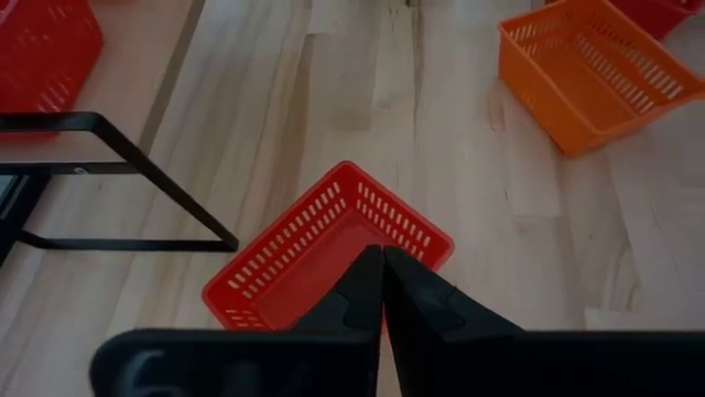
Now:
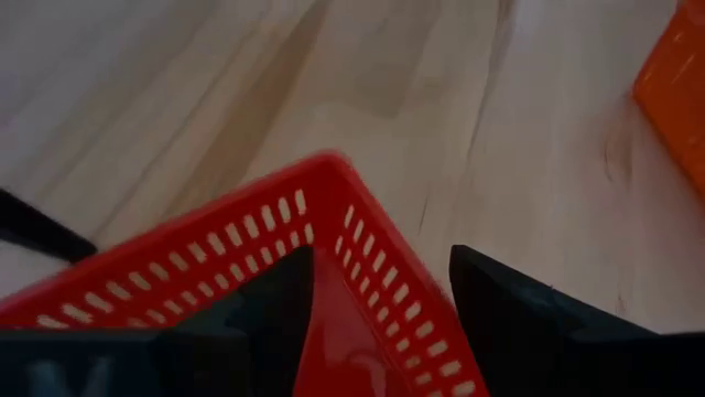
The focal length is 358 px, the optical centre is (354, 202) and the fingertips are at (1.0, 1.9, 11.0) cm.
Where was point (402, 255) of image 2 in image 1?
[395, 201]
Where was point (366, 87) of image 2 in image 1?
[346, 116]
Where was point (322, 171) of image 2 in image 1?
[343, 171]
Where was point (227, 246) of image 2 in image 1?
[305, 220]
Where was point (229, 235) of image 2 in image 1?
[305, 215]
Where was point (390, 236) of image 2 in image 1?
[383, 191]
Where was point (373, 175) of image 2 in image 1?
[365, 164]
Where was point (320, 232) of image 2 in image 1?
[347, 200]
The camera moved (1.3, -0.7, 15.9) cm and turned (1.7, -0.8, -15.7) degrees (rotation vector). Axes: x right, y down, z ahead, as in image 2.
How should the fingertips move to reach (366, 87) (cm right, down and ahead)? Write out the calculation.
In image 1: (346, 116)
Lens distortion: small
Without the rotation = (346, 116) rotated by (-1.7, 0.8, 15.7) degrees = (373, 129)
Shift in y = 129 − 87 = 42 px
Pixels from centre = 129 − 202 = -73 px
Depth = (focal length × move down − pixels from centre × move ahead) / shift = (358 × (-0.7) − (-73) × 15.9) / 42 = (-250.6 − (-1160.7)) / 42 = 910.1 / 42 = 21.7 cm
Right of the camera = (x − centre x) × depth / focal length = (366 − 354) × 21.7 / 358 = 0.7 cm
Down from the camera = (y − centre y) × depth / focal length = (87 − 202) × 21.7 / 358 = -7.0 cm
From the fingertips = (right, down, depth) − fingertips = (0.7, -7.0, 21.7) − (1.0, 1.9, 11.0) = (-0.3, -8.9, 10.7) cm
Is that point where the fingertips would close? no
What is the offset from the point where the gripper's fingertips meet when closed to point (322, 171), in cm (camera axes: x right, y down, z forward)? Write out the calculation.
In image 1: (343, 171)
Lens distortion: small
Without the rotation = (343, 171) rotated by (-1.7, 0.8, 15.7) degrees = (355, 180)
Shift in x = 355 − 322 = 33 px
Pixels from centre = 355 − 354 = 1 px
Depth = (focal length × move right − pixels from centre × move ahead) / shift = (358 × 1.3 − 1 × 15.9) / 33 = (465.4 − 15.9) / 33 = 449.5 / 33 = 13.6 cm
Right of the camera = (x − centre x) × depth / focal length = (322 − 354) × 13.6 / 358 = -1.2 cm
Down from the camera = (y − centre y) × depth / focal length = (171 − 202) × 13.6 / 358 = -1.2 cm
From the fingertips = (right, down, depth) − fingertips = (-1.2, -1.2, 13.6) − (1.0, 1.9, 11.0) = (-2.2, -3.1, 2.6) cm
Is that point where the fingertips would close? no
